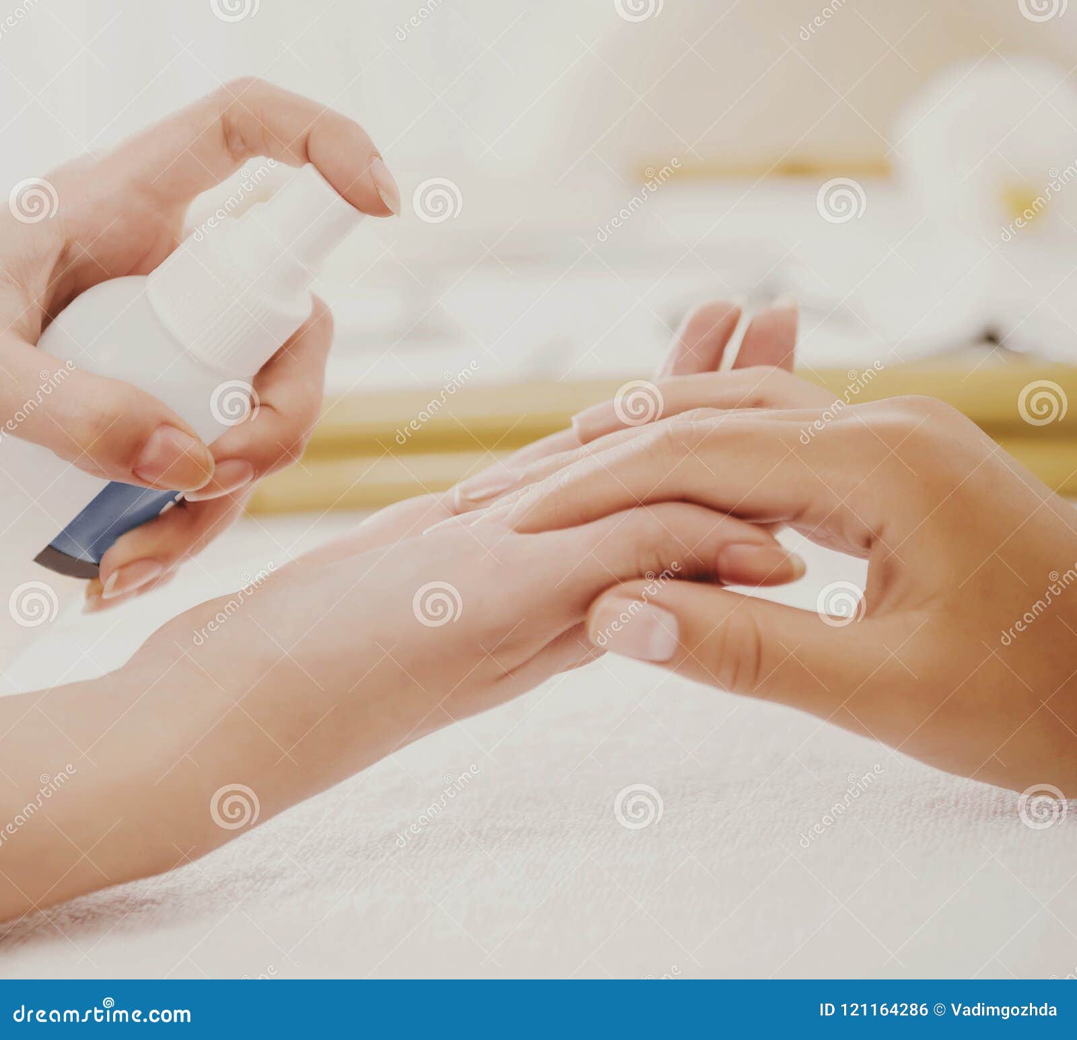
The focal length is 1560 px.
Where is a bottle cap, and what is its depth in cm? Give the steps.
Pixel: (252, 274)
Endpoints: (179, 342), (336, 193)
Size in pixels = sqrt((336 - 179)^2 + (342 - 193)^2) = 216 px
Real size: about 4.4 cm
Distance = focal length * real size / size in pixels = 1560 * 4.4 / 216 = 31.8 cm
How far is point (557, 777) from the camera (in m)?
0.354
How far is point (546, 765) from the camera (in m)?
0.360
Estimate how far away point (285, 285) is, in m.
0.318
